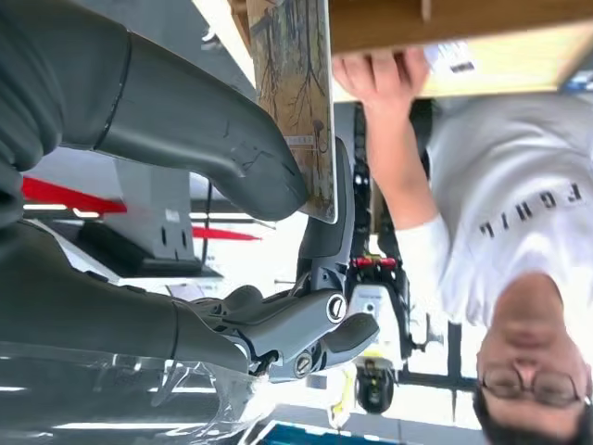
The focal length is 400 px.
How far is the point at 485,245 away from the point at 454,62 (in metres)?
0.41

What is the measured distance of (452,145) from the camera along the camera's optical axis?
822 mm

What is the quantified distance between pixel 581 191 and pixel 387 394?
1473 mm

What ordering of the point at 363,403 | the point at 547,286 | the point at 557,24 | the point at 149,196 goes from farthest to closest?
the point at 363,403 > the point at 149,196 > the point at 547,286 > the point at 557,24

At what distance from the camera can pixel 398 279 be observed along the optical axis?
190.0 centimetres

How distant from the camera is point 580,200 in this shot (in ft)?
2.34

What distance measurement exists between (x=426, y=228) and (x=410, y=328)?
1247 mm

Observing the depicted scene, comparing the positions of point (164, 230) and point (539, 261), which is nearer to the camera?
point (539, 261)

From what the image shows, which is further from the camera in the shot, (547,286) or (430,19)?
(547,286)

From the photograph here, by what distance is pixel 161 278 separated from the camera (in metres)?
1.00

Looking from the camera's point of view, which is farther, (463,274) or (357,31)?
(463,274)

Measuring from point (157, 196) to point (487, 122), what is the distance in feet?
2.69

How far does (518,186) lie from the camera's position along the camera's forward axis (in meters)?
0.75

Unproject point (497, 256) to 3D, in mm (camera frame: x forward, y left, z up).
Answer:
(748, -378, -64)

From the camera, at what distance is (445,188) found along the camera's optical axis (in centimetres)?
82.9

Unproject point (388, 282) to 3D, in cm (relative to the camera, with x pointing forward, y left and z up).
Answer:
(186.8, -43.2, -28.0)

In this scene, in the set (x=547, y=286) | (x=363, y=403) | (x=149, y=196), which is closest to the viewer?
(x=547, y=286)

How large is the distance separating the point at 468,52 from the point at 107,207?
100.6 centimetres

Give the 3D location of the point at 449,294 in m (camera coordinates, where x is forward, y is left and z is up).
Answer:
(0.791, -0.305, -0.143)

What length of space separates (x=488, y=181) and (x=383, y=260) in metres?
1.23

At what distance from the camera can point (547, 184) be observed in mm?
730

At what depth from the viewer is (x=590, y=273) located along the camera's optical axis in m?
0.70

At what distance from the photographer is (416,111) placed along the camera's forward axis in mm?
870
